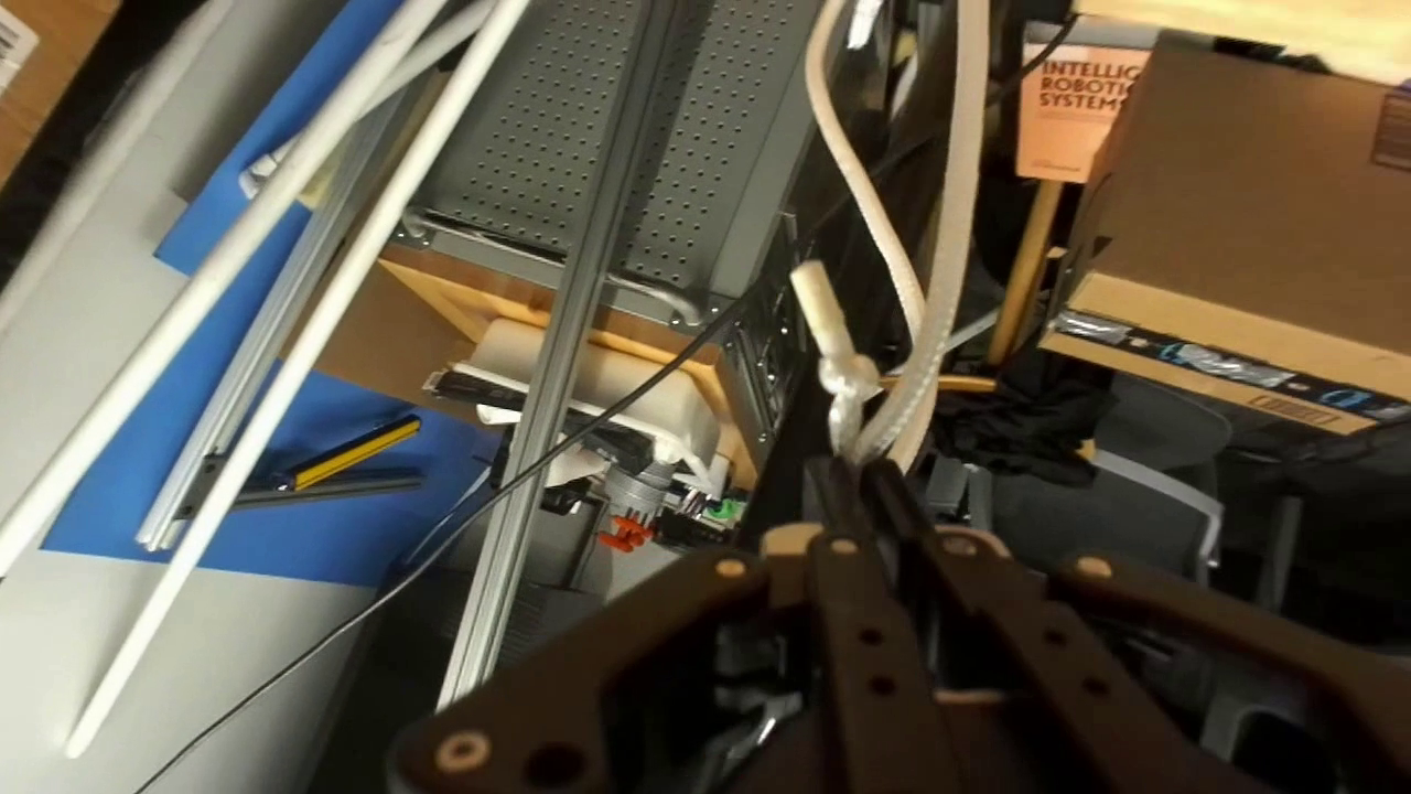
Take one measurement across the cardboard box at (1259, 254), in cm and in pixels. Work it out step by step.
Actual span: about 32.4 cm
Edge pixels: (1221, 397), (1309, 74)
Apparent span = sqrt((1309 - 1221)^2 + (397 - 74)^2) = 335 px
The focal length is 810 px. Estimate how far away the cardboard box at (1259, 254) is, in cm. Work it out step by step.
Depth = focal length * actual span / apparent span = 810 * 32.4 / 335 = 78.3 cm
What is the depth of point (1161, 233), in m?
0.748
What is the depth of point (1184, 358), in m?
0.835
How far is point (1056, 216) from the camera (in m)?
1.175
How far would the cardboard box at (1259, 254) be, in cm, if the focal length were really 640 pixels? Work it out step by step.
Depth = focal length * actual span / apparent span = 640 * 32.4 / 335 = 61.9 cm
